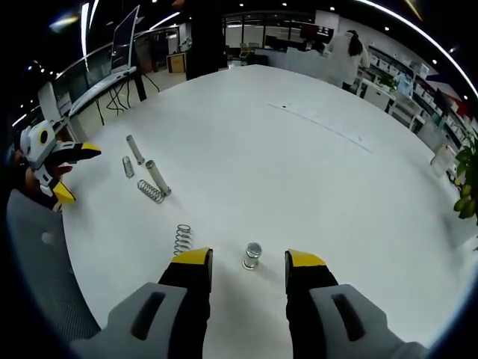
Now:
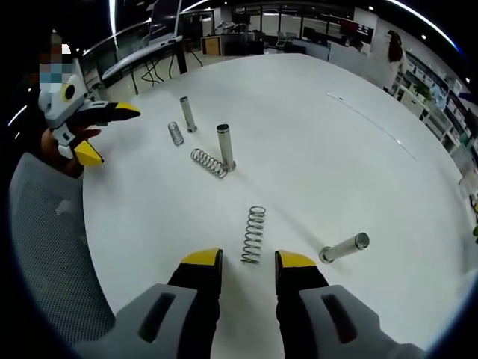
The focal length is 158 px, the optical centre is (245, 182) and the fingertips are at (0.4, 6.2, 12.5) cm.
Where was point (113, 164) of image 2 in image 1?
[83, 198]
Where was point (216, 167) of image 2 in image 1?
[156, 194]
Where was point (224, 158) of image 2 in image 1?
[159, 186]
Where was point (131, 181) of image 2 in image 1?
[98, 211]
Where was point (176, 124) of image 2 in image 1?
[129, 158]
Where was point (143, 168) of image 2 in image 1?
[105, 200]
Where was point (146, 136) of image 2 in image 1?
[108, 169]
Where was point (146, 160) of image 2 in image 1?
[107, 192]
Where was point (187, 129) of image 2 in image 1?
[137, 162]
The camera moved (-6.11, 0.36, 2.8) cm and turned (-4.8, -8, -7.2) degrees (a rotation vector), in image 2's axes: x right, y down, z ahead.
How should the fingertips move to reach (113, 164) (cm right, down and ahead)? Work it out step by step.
Same point in image 1: (83, 198)
Lens distortion: too large to triangulate
Depth: about 19.8 cm
Right of the camera: about -22.5 cm
Down from the camera: about -3.1 cm
Offset = (right, down, depth) - fingertips = (-22.5, -3.1, 19.8) - (0.4, 6.2, 12.5) = (-22.9, -9.3, 7.3) cm
Between the fingers? no
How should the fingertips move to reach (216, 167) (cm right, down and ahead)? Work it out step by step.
Same point in image 1: (156, 194)
Lens distortion: too large to triangulate
Depth: about 17.9 cm
Right of the camera = (x - centre x) * depth / focal length = (216 - 245) * 17.9 / 158 = -3.3 cm
Down from the camera = (y - centre y) * depth / focal length = (167 - 182) * 17.9 / 158 = -1.7 cm
Offset = (right, down, depth) - fingertips = (-3.3, -1.7, 17.9) - (0.4, 6.2, 12.5) = (-3.7, -7.9, 5.4) cm
Between the fingers? no
